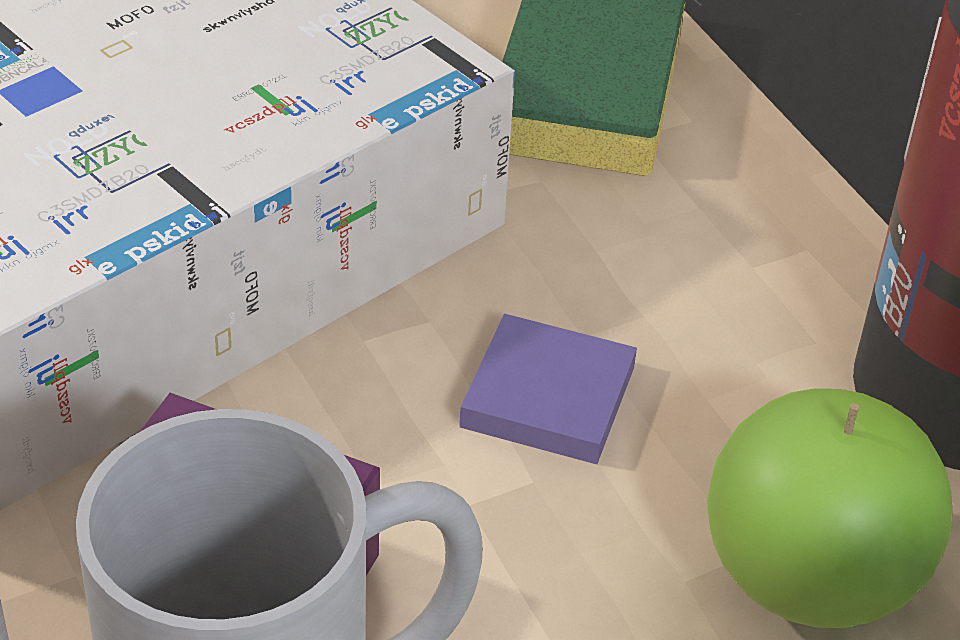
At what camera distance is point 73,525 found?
0.59 meters

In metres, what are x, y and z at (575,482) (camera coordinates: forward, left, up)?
(0.611, -0.030, -0.052)

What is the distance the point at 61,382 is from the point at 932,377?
26.9 centimetres

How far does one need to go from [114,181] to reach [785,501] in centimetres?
22.9

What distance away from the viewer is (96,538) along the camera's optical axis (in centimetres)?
46.5

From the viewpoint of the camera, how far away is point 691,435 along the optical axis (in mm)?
628

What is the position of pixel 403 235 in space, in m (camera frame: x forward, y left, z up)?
(0.659, 0.026, 0.029)

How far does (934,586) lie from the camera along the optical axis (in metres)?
0.59

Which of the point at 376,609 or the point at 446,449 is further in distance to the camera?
the point at 446,449

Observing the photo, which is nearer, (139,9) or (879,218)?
(139,9)

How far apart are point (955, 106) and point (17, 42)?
310 millimetres

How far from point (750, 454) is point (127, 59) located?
0.25 metres

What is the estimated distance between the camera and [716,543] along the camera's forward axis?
0.56m

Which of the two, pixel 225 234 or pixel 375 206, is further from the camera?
pixel 375 206

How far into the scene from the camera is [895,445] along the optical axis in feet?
1.78

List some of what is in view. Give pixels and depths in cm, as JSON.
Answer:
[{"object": "mug", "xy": [252, 535], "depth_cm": 50.9}]

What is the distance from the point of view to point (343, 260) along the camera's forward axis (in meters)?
0.64

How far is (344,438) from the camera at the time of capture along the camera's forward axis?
620mm
